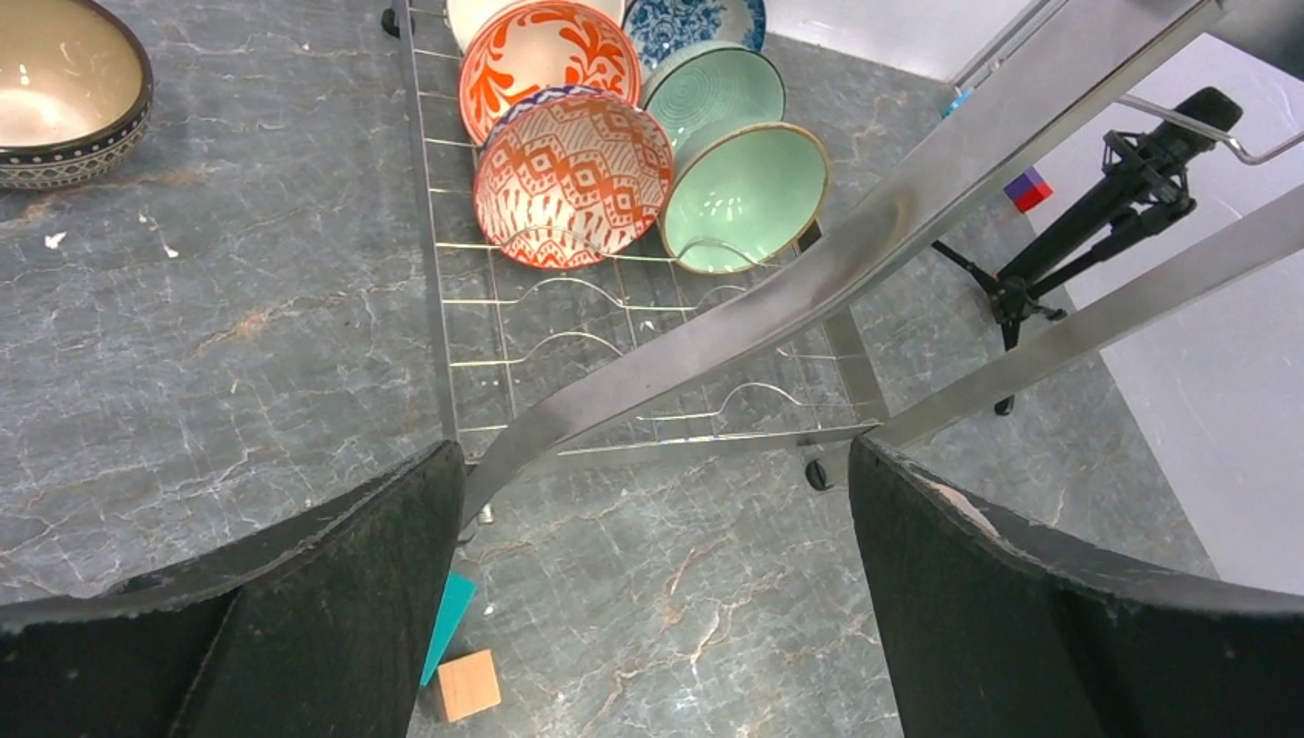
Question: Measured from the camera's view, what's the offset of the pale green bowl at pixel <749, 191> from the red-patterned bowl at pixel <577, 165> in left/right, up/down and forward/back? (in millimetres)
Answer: right 112 millimeters, down 4 millimeters, forward 43 millimeters

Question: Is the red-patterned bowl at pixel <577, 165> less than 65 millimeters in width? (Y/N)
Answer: N

